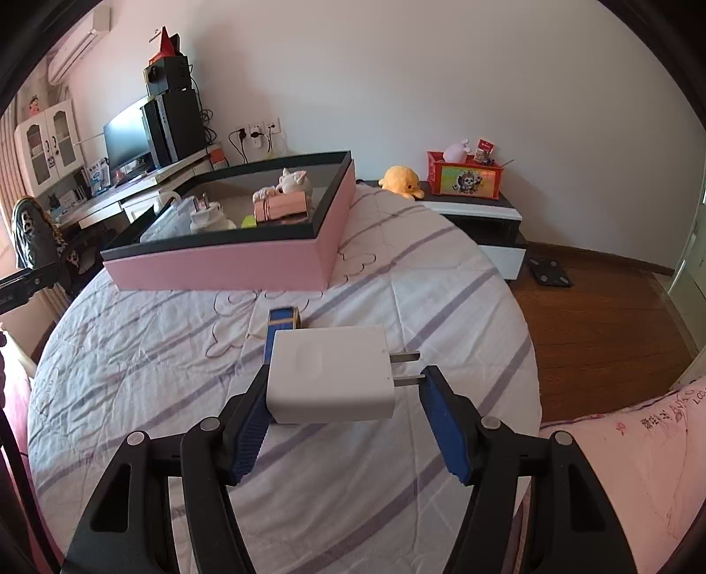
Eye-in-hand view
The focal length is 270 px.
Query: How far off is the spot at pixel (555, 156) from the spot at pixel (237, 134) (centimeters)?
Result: 174 cm or so.
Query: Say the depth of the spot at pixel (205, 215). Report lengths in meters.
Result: Somewhere near 0.23 m.
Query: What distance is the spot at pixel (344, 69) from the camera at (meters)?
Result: Roughly 0.92 m from the viewpoint.
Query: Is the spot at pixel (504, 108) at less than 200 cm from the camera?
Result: yes
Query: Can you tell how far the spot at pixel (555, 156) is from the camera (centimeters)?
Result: It's roughly 100 cm from the lens.
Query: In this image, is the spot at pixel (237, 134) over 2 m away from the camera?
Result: no
